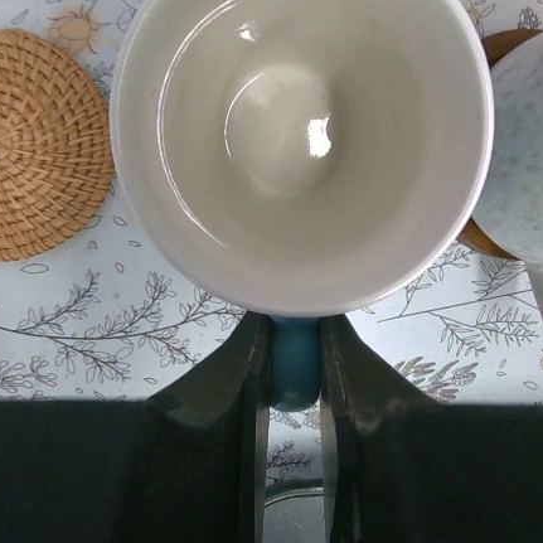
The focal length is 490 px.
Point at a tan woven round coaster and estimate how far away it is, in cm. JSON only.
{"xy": [3, 142], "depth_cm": 20.6}
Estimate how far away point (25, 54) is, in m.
0.20
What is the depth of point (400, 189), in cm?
12.4
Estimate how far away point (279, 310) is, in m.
0.11
